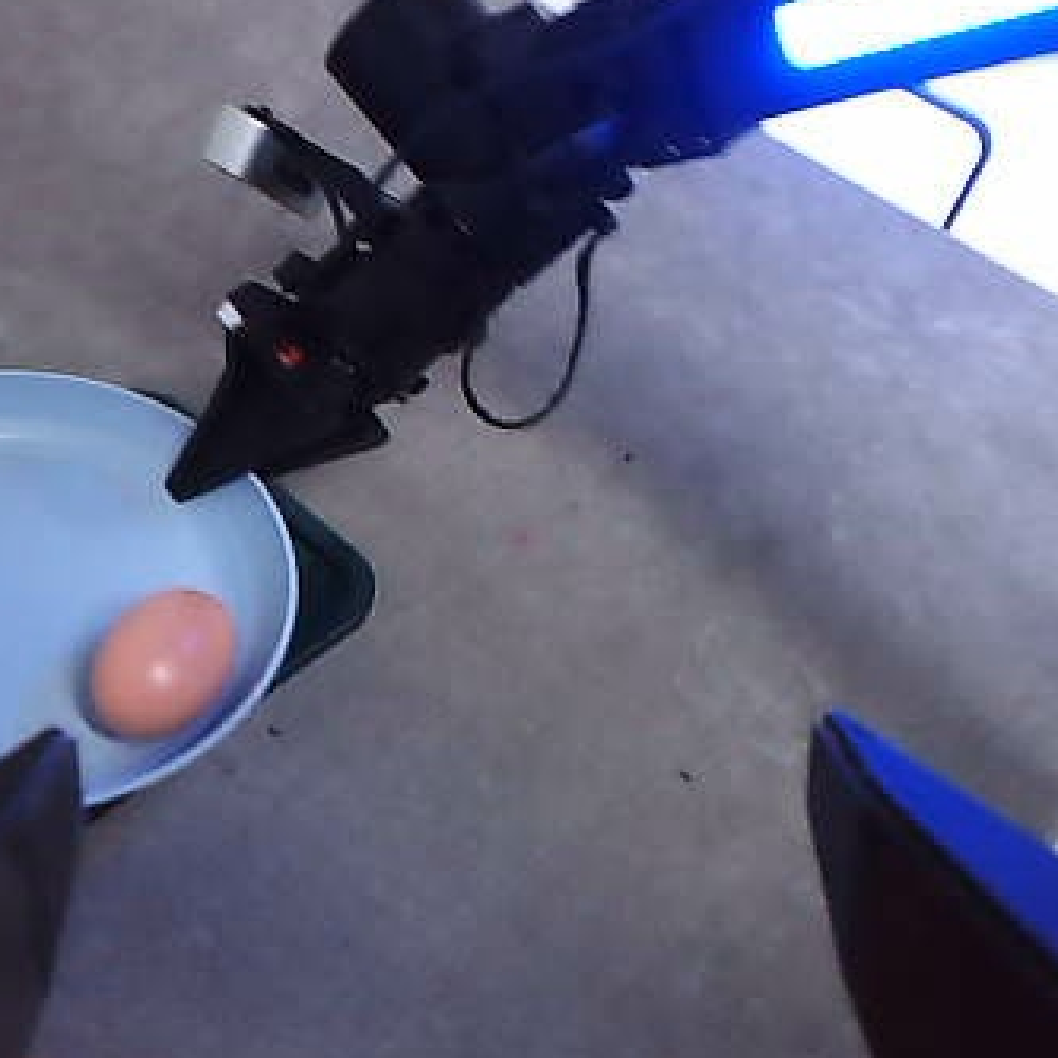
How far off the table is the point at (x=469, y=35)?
~24.6cm
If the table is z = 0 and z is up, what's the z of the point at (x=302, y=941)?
~0.0cm
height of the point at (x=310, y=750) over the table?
~0.0cm
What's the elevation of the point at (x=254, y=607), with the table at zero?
~2.4cm
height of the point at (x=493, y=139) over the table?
~22.3cm
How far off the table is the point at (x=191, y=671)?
~4.0cm
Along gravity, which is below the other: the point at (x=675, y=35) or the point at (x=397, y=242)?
the point at (x=397, y=242)
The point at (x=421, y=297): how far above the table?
~15.2cm
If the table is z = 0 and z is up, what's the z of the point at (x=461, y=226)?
~18.8cm
